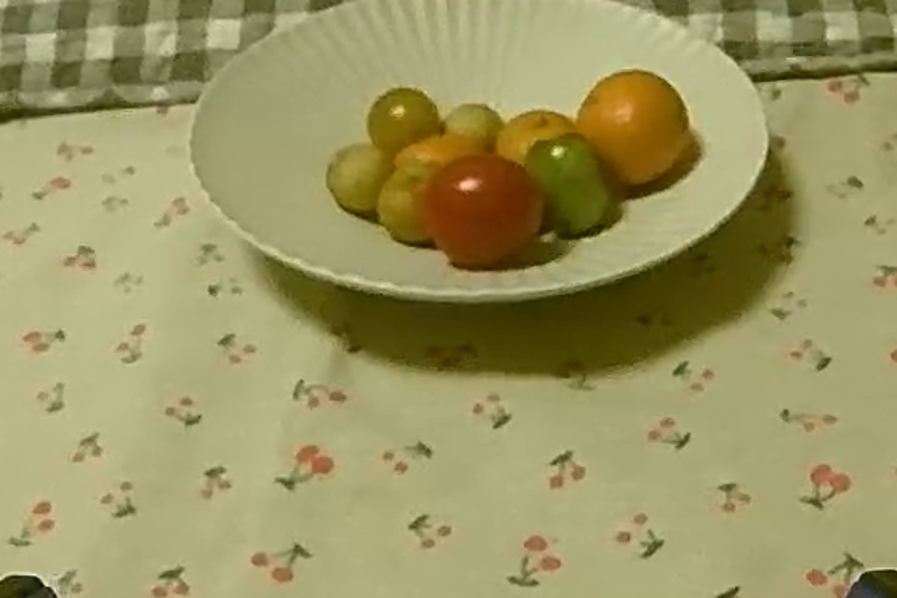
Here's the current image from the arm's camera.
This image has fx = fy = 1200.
Q: Suppose the orange seen at 631,129 moved straight down the image without any sideways drift. Would it end up in the right half of the frame?
(1) no
(2) yes
A: (2)
Q: If the robot was trying to centre the orange seen at 631,129, did its aim overshoot to the right?
(1) yes
(2) no
A: (2)
Q: Want the white plate seen at 292,88 farther from the image centre? Push it from which side, right or left?
(1) left
(2) right
A: (2)
